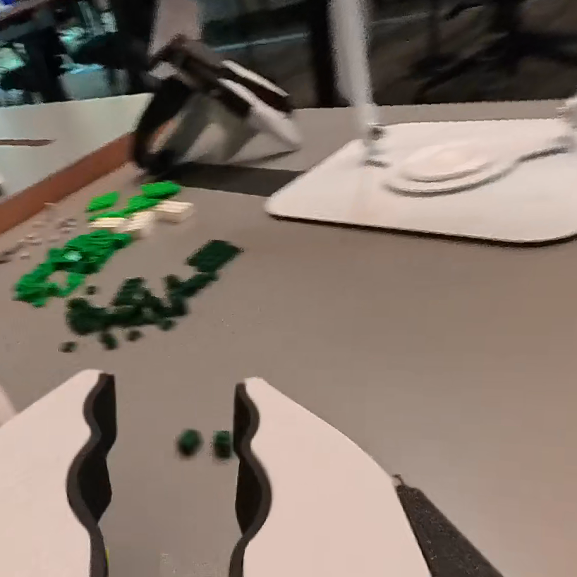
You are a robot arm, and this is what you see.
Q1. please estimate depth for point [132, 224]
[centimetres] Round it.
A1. approx. 50 cm

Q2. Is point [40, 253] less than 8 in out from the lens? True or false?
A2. false

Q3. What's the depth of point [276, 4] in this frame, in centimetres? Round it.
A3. approx. 471 cm

